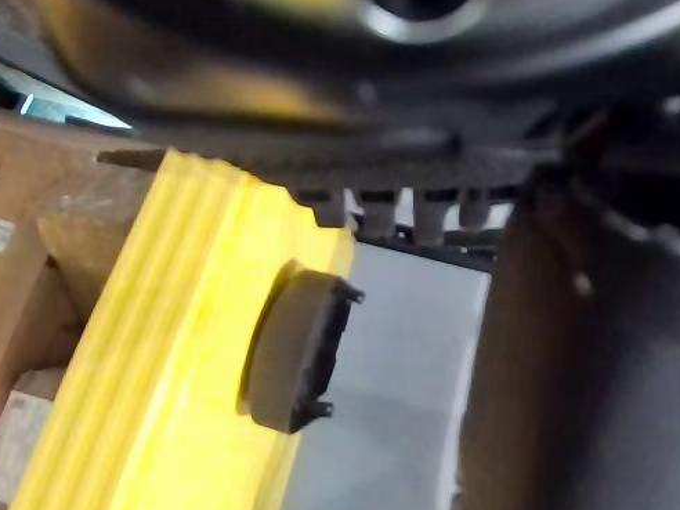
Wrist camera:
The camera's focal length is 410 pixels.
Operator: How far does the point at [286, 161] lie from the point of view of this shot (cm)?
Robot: Close to 6.6 cm.
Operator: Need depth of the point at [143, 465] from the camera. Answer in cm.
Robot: That's 20.8 cm.
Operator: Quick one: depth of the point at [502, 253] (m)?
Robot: Roughly 0.062 m from the viewpoint.
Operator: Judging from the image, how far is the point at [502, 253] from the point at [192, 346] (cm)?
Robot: I get 19.8 cm.
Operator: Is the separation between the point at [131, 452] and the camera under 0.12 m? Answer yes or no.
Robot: No.
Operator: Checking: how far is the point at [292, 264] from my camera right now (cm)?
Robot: Roughly 38.3 cm from the viewpoint.
